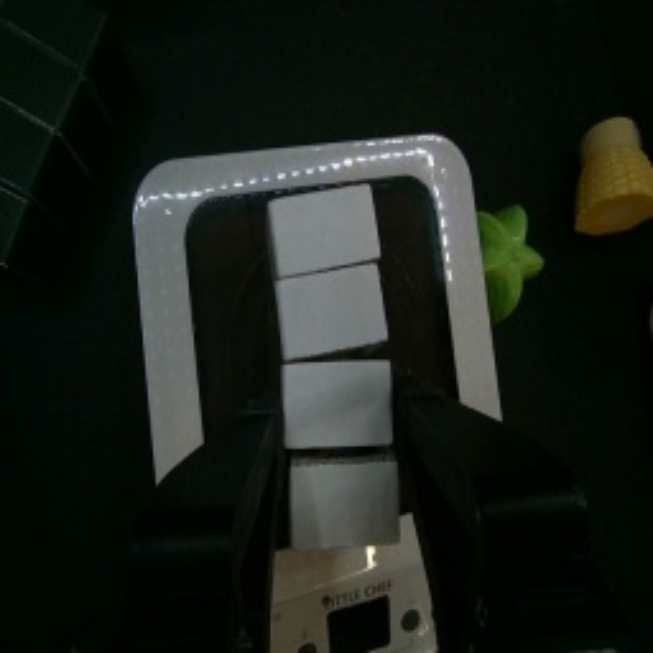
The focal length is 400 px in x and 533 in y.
Operator: Next: the spot at x=450, y=39 or the spot at x=103, y=371, which is closer to the camera?
Robot: The spot at x=103, y=371.
Operator: Estimate depth: the spot at x=286, y=29.
Robot: 21.3 cm.
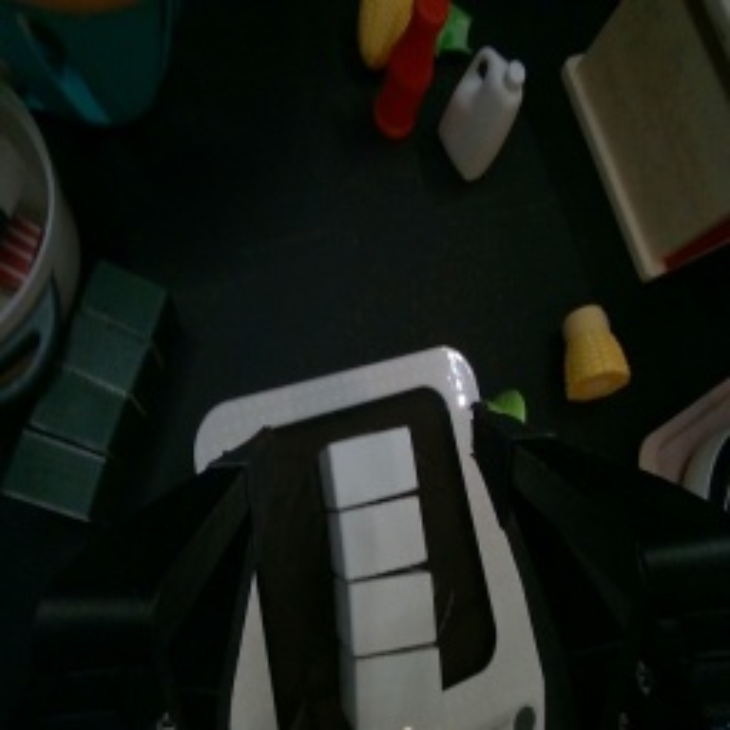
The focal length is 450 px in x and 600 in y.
Operator: Next: the spot at x=280, y=352 or the spot at x=517, y=628, which is closer to the camera?
Robot: The spot at x=517, y=628.
Operator: Estimate depth: the spot at x=4, y=380.
Robot: 18.3 cm.
